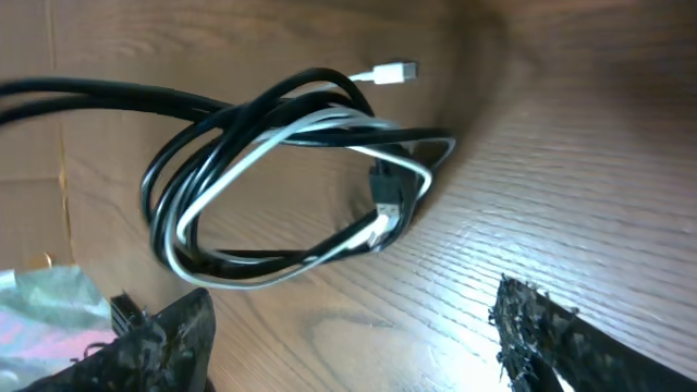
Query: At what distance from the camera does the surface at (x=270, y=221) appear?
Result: 30.0 cm
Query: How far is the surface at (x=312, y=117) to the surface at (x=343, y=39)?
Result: 12.2 cm
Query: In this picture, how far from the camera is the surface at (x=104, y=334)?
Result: 96.3 cm
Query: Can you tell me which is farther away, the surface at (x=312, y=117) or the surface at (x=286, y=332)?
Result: The surface at (x=286, y=332)
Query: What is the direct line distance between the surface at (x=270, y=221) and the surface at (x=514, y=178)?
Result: 19.8 cm
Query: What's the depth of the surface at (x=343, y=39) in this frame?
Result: 22.7 cm
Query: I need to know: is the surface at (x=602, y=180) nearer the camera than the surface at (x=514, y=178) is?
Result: Yes
